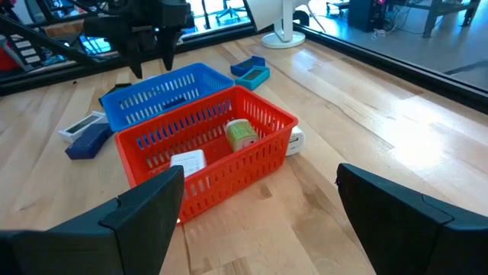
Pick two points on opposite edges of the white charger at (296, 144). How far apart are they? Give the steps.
Physical span: about 2.9 cm
Edge pixels: (294, 154), (300, 129)
Span in the image = sqrt((300 - 294)^2 + (154 - 129)^2) = 26 px
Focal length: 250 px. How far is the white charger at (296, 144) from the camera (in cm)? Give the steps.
Depth = focal length * physical span / span in the image = 250 * 2.9 / 26 = 27.9 cm
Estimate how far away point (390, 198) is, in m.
0.075
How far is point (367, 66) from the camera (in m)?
0.437
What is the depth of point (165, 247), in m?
0.087
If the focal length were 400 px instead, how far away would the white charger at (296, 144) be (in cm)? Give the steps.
Depth = focal length * physical span / span in the image = 400 * 2.9 / 26 = 44.6 cm
